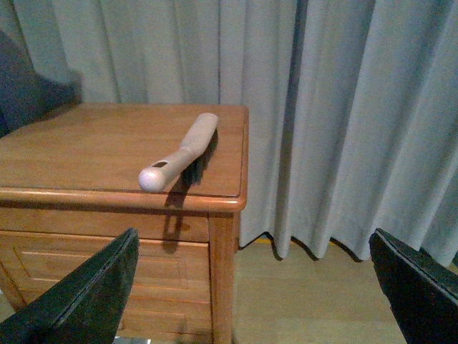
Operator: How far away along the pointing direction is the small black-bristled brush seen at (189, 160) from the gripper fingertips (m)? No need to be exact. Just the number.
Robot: 0.24
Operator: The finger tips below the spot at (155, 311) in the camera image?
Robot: no
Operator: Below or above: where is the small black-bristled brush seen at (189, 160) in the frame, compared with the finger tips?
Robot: above
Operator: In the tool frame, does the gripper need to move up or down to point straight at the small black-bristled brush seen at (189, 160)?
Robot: down
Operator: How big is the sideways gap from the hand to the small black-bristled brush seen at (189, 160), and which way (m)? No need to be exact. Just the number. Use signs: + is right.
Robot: -0.06
